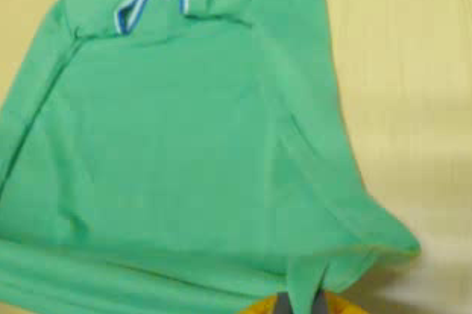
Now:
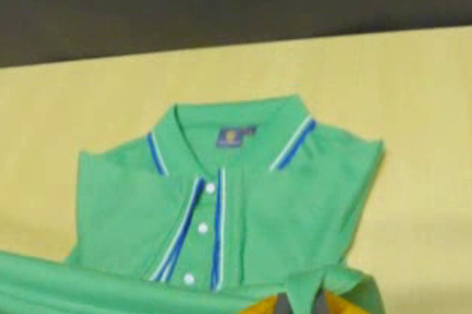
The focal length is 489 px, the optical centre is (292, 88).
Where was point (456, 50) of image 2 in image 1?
out of view
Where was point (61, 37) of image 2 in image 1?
out of view
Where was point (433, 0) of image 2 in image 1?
out of view
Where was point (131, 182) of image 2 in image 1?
out of view
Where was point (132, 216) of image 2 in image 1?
out of view
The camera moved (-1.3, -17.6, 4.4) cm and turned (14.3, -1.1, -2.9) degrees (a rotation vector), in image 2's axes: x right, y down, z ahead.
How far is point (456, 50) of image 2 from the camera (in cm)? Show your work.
In image 1: out of view, so can't triangulate
Estimated depth ~ 51.7 cm
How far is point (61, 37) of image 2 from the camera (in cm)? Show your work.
In image 1: out of view, so can't triangulate
Estimated depth ~ 62.5 cm
